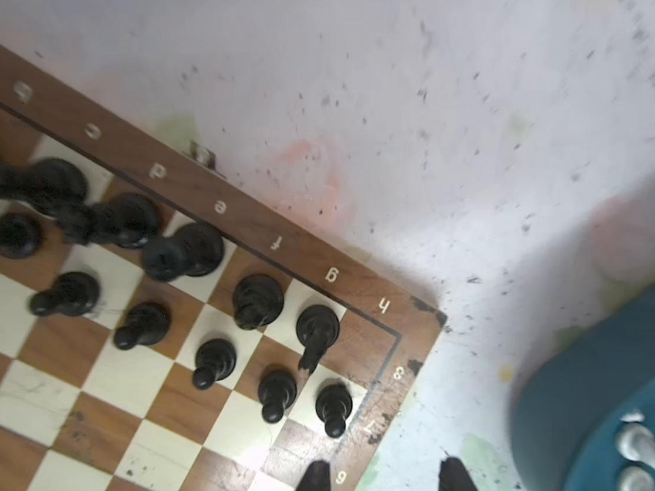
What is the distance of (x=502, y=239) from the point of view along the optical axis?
0.18 meters

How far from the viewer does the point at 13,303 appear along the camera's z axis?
0.552 feet

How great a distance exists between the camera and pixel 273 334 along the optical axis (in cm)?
17.0

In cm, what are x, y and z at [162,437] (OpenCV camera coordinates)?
(-6.6, 7.4, 17.2)

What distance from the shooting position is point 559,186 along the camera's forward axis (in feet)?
0.59

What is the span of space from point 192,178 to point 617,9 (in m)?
0.21

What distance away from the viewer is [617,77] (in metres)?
0.18

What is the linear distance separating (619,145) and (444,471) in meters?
0.18

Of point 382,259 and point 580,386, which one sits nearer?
point 580,386

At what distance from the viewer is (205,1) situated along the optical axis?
17.5 cm

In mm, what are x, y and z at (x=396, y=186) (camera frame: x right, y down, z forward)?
(33, -25, 180)

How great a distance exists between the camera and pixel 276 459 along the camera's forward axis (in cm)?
17.4

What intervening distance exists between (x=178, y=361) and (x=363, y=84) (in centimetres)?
13.4

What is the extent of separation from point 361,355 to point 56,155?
13.6 centimetres

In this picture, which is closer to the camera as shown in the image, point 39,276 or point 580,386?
point 580,386

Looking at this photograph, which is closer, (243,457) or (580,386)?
(580,386)

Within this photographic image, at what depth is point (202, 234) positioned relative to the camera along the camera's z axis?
159 millimetres

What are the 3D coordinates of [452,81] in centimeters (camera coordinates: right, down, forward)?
(5.8, -7.0, 17.7)

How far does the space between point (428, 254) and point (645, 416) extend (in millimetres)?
146

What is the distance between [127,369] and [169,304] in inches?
1.16

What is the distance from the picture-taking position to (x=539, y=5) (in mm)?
174
